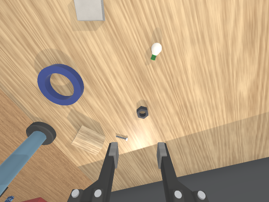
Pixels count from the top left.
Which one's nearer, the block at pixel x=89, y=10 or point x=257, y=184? I'd say the block at pixel x=89, y=10.
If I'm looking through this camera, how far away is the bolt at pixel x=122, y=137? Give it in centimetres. Approximately 45.6 centimetres.
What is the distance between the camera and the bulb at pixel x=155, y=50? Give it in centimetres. The depth is 30.2 centimetres.
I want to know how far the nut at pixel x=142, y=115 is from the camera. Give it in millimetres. 407 millimetres from the camera.
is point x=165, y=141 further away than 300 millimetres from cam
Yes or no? yes
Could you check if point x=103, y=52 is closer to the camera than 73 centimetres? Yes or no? yes
